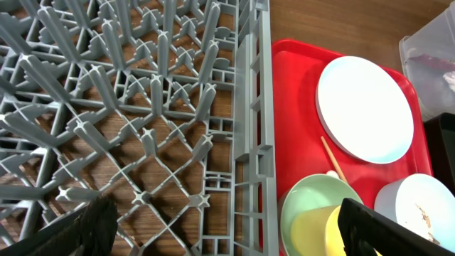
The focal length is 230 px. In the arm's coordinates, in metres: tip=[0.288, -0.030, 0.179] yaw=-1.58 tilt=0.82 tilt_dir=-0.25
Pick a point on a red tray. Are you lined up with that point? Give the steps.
Red tray: at (301, 60)
Going straight down, the gripper lands at: (187, 209)
Offset right in the image ≈ 0.174 m
Offset up in the image ≈ 0.237 m
Image right, in the arm's axes = (cos(yaw), sin(yaw)) = (cos(-1.58), sin(-1.58)) = (-0.009, -1.000)
Image up, in the arm's axes = (-sin(yaw), cos(yaw)) = (1.000, -0.009)
Move = offset right × image right + offset up × image up = 0.174 × (-0.009, -1.000) + 0.237 × (1.000, -0.009) = (0.235, -0.176) m
Goal = tip + move = (0.288, -0.030) + (0.235, -0.176) = (0.523, -0.206) m
Length of the move = √(0.235² + (-0.176)²) = 0.294 m
Lined up (within 0.02 m)? 0.294 ≥ 0.02, so no
